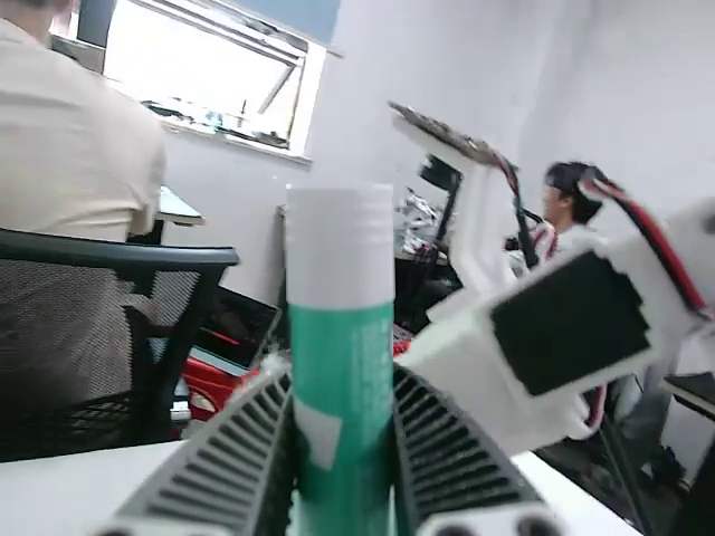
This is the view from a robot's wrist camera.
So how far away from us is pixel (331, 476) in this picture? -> 10.6 cm.
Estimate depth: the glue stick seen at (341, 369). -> 10.0 cm.
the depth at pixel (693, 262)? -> 11.4 cm.
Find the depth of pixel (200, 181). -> 201.3 cm.
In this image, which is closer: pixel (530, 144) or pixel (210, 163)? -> Pixel (210, 163).
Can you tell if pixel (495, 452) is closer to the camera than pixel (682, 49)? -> Yes.
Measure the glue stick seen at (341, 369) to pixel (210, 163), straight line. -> 205.1 cm.
